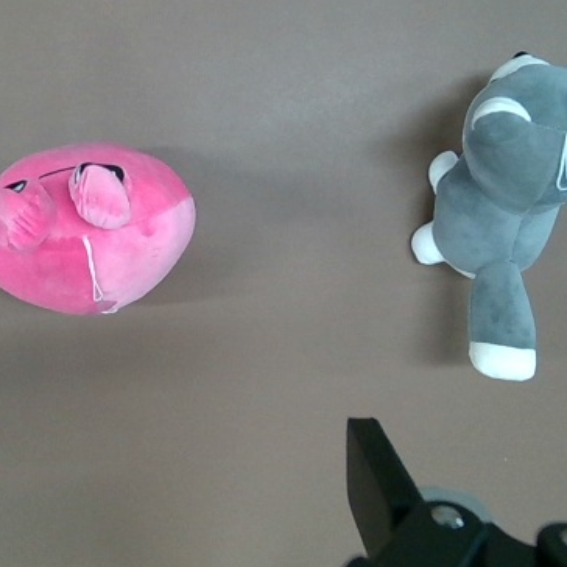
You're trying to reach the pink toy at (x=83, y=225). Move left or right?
Left

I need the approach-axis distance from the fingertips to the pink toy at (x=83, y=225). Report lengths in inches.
~11.2 inches

